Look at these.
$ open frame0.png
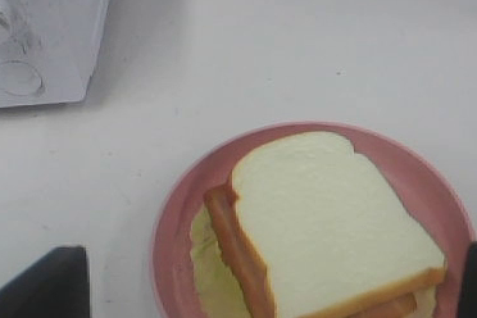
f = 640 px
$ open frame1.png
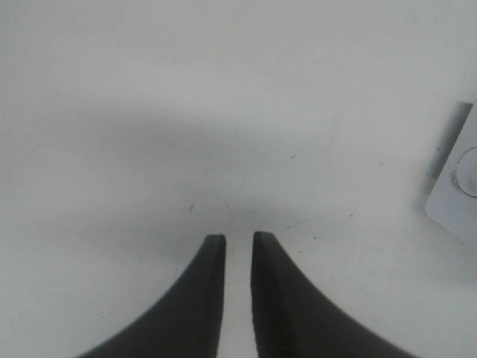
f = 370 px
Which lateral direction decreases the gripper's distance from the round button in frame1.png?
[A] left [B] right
B

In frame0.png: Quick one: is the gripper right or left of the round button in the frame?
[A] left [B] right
B

